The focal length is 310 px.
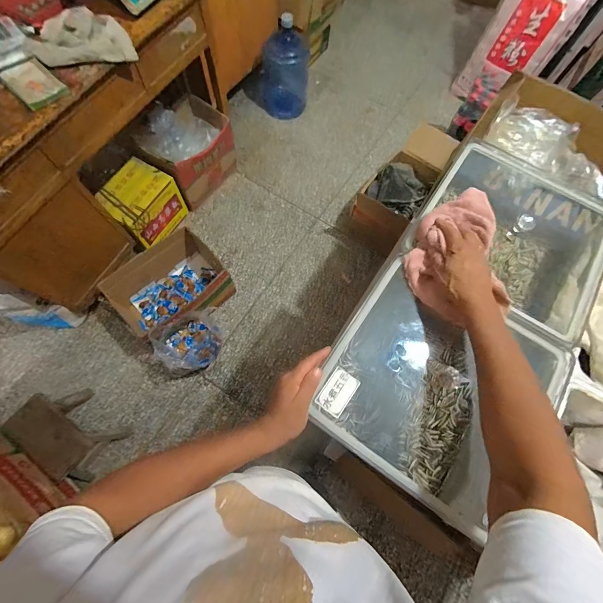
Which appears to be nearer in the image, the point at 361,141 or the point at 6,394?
the point at 6,394

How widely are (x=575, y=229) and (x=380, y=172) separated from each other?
1.045 metres

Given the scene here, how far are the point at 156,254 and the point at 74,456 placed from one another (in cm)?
81.0

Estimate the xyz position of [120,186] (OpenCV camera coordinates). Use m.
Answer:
(-0.814, -0.515, 1.414)

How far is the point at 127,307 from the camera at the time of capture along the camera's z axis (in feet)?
4.694

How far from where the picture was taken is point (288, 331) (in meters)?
1.480

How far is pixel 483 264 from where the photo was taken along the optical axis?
44.2cm

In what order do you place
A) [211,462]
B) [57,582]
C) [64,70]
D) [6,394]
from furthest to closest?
[6,394] → [64,70] → [211,462] → [57,582]

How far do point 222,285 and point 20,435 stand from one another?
842 mm

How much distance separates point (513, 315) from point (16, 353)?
1.805 metres

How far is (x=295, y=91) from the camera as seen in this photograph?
1.842 meters

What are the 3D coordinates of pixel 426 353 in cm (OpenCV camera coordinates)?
(24.3, 10.0, 61.0)

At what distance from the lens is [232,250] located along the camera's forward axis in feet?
5.273

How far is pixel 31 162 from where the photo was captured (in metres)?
0.873

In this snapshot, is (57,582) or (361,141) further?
(361,141)

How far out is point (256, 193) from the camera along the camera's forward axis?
1.749m

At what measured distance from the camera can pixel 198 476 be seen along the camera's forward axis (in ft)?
1.205

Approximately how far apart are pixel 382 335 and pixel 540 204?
42.4cm

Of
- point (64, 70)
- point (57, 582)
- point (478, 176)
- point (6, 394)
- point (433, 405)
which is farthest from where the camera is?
point (6, 394)

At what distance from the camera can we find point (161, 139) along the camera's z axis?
1.451 metres

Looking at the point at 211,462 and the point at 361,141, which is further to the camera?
the point at 361,141

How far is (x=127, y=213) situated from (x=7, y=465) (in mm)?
970

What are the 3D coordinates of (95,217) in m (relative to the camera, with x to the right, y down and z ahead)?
(-0.735, -0.302, 1.123)
